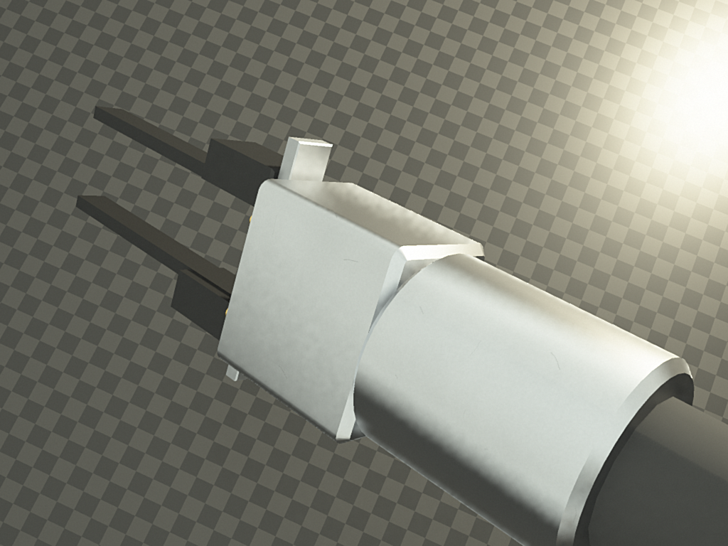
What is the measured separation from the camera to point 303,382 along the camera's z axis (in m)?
0.276

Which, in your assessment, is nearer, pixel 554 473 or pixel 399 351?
pixel 554 473

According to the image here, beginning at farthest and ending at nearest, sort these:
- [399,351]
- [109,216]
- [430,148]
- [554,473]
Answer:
[430,148]
[109,216]
[399,351]
[554,473]

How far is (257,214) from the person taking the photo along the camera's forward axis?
11.27 inches

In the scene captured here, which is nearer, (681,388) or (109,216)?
(681,388)

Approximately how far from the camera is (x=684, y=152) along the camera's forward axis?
62.3 centimetres

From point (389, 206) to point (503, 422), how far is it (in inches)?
3.97

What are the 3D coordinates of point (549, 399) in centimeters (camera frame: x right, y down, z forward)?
(4.6, 3.1, 21.8)

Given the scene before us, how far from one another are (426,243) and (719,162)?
1.407 ft

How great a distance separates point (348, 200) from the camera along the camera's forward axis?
28.9 centimetres

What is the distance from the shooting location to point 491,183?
616 millimetres

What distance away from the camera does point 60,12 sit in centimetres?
65.3

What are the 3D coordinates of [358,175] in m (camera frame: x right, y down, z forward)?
(-0.004, -0.067, 0.617)

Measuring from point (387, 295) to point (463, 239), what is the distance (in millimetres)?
42

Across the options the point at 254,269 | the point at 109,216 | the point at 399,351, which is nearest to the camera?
the point at 399,351

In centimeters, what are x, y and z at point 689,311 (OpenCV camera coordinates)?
(21.7, 2.5, 59.1)

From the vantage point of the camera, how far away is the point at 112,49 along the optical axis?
2.115 ft

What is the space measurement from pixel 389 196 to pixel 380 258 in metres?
0.362

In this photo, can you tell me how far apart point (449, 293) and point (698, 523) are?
0.085 meters

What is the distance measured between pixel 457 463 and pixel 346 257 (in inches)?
2.71

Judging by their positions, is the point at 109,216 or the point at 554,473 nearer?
the point at 554,473

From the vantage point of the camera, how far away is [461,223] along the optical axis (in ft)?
1.994

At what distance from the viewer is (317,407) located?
273mm
